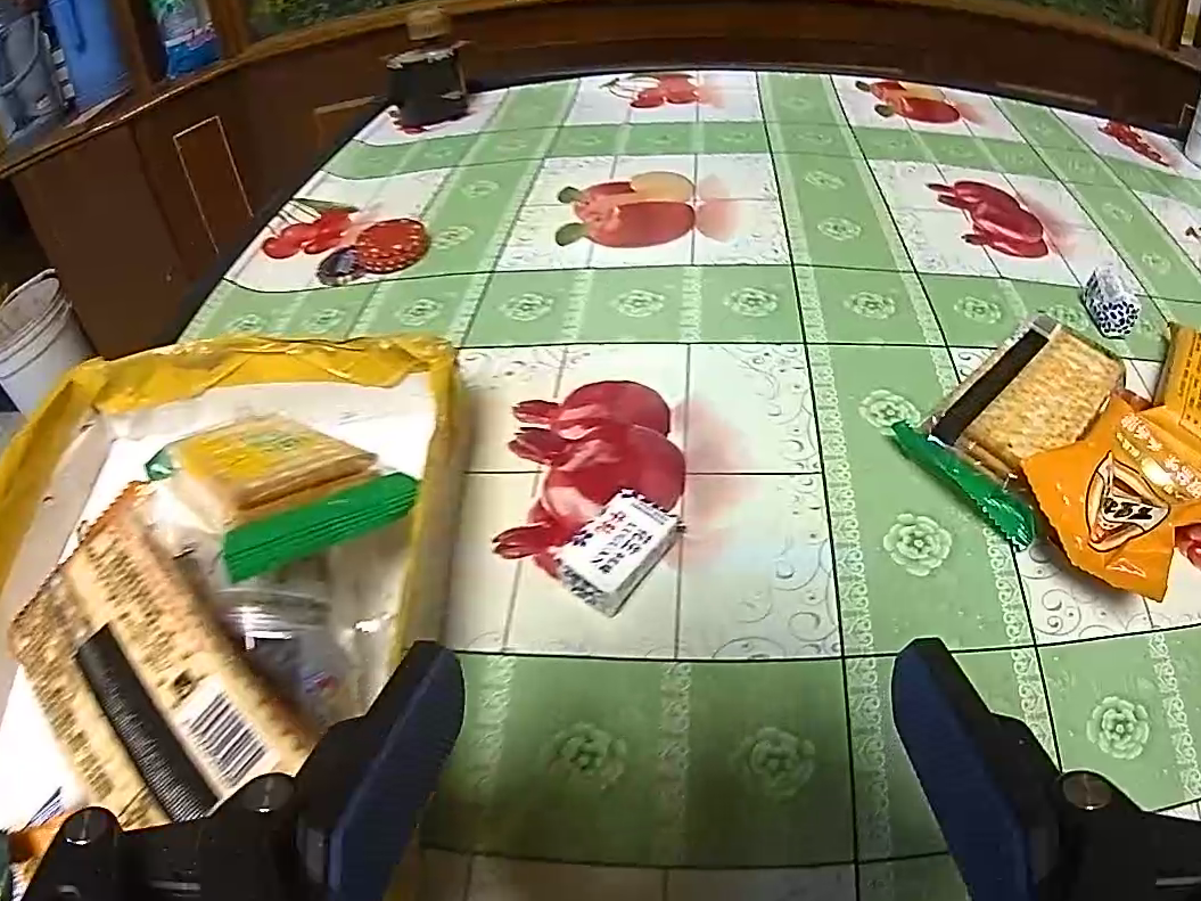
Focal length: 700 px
[request] The green strip would end up on which side, left or right, if the picture were turned through 180°?
[reply] left
[request] To get the green strip sharp after focusing on the dark jar, would the focus have to move farther out?
[reply] no
[request] Wedging a spacer between the green-edged cracker pack @ (290, 481) and the green strip, should it be placed just left or right of the green-edged cracker pack @ (290, 481) in the image?
[reply] right
[request] If this image were split down the middle into two tiles, which tile would lack the green-edged cracker pack @ (290, 481), right or left?
[reply] right
[request] To find the dark jar in the image after spotting the small white packet @ (617, 549), should I look right or left?
[reply] left
[request] If this photo were mirrored horizontally, would the dark jar appear to the right or left of the small white packet @ (617, 549)?
[reply] right
